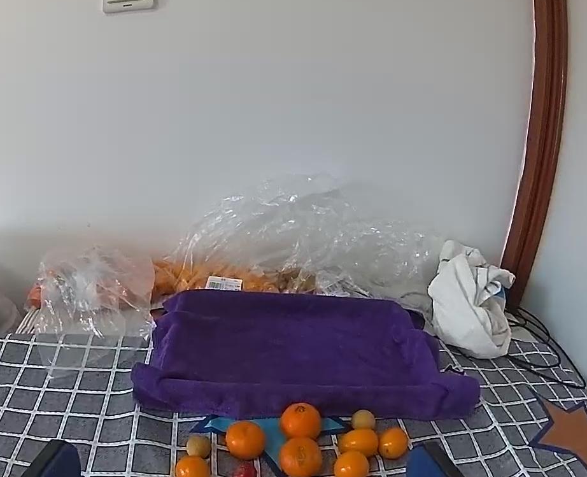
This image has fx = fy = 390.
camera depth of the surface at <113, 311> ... 0.490 m
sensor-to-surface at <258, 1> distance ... 0.573 m
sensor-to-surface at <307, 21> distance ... 0.598 m
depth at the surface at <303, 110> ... 0.650 m
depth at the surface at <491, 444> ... 0.375 m
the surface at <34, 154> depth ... 0.574 m
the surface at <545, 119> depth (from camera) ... 0.687 m
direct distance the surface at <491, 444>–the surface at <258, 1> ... 0.720 m
